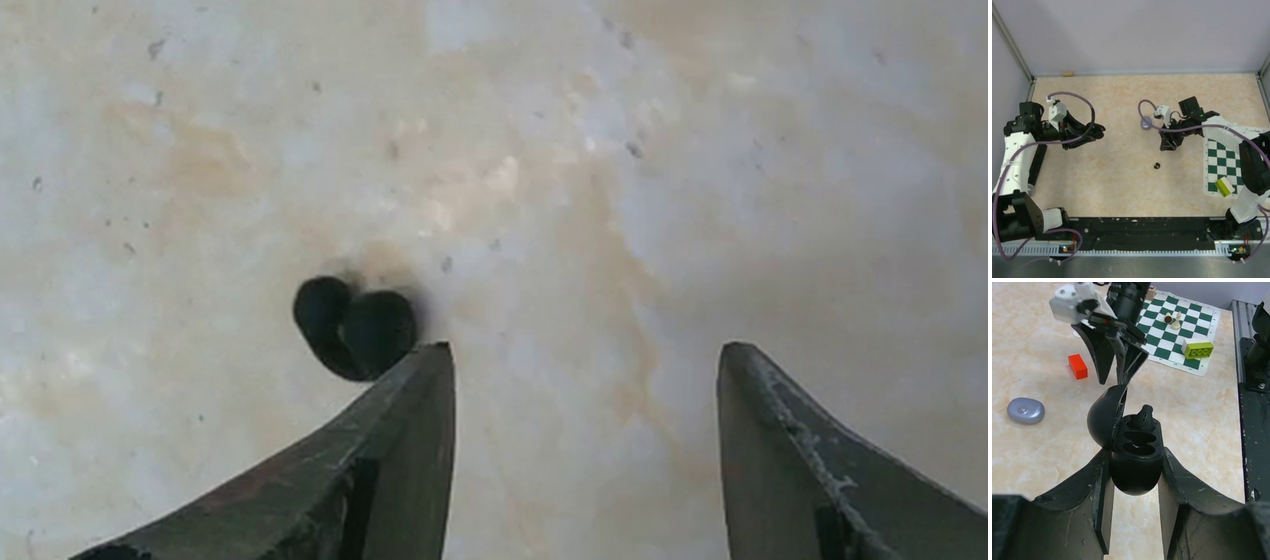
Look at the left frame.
* **the spot at pixel (624, 140) z distance from camera:** 20.1 cm
* **farthest of the spot at pixel (779, 475) and the spot at pixel (373, 238):** The spot at pixel (373, 238)
* **measured distance the spot at pixel (373, 238) to the spot at pixel (235, 196):** 3.4 cm
* **the spot at pixel (254, 151) to the spot at pixel (296, 7) dist:** 3.3 cm
